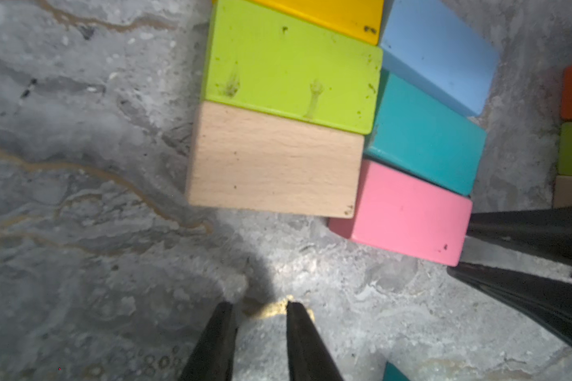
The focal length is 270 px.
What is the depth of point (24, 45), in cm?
7.5
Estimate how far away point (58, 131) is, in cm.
7.9
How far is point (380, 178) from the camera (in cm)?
10.1
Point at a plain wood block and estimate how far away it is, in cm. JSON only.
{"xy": [266, 162], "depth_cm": 8.6}
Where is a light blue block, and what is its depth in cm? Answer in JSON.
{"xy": [435, 52], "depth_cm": 10.8}
